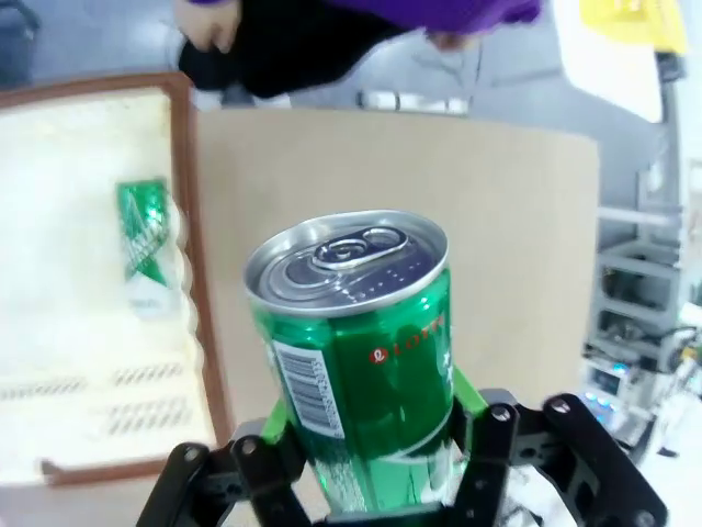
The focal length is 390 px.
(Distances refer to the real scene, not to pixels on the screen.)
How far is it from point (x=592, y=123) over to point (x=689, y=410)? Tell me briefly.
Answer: That's roughly 212.6 cm.
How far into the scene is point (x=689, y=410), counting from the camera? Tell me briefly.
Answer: Roughly 197.0 cm from the viewpoint.
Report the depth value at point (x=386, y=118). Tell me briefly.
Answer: Point (x=386, y=118) sits about 48.2 cm away.
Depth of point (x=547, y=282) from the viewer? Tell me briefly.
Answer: 71.9 cm from the camera.
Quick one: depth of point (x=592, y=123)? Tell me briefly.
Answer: Point (x=592, y=123) sits about 227.5 cm away.
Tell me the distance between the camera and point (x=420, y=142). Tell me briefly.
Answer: The camera is 51.4 cm from point (x=420, y=142).
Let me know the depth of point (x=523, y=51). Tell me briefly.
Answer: Depth: 183.2 cm.
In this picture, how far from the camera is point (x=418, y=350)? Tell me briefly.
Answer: Close to 9.8 cm.
